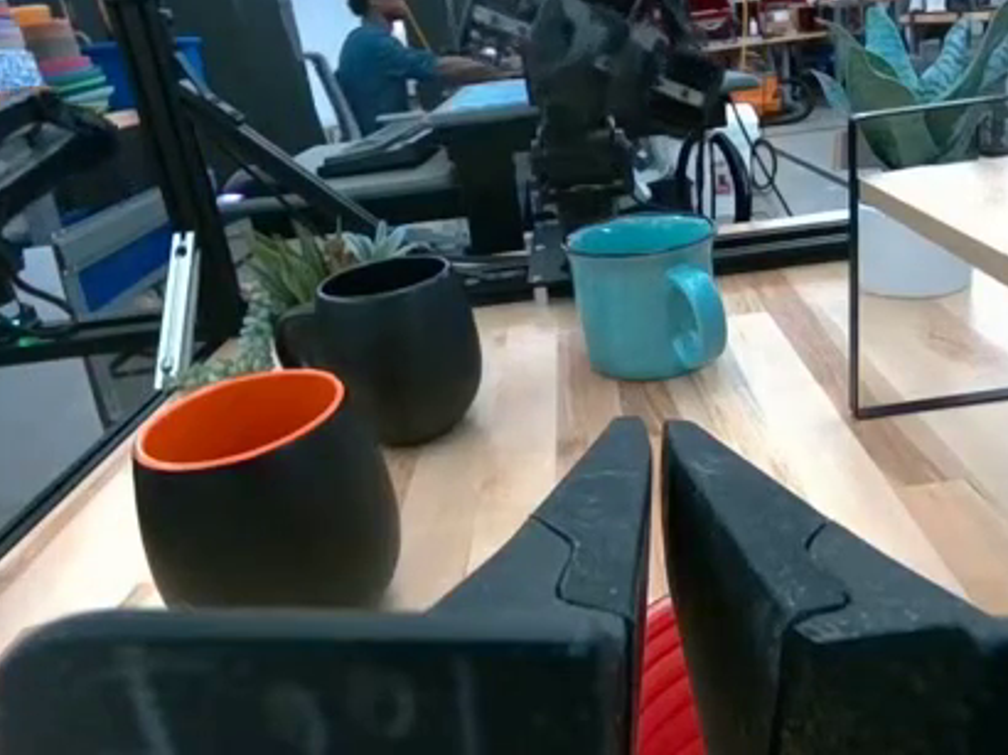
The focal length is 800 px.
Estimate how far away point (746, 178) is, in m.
1.46
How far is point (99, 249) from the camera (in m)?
2.50
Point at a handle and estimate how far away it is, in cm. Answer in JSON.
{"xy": [704, 338], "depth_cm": 54.2}
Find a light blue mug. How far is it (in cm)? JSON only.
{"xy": [650, 303], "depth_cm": 53.8}
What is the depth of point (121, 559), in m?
0.43
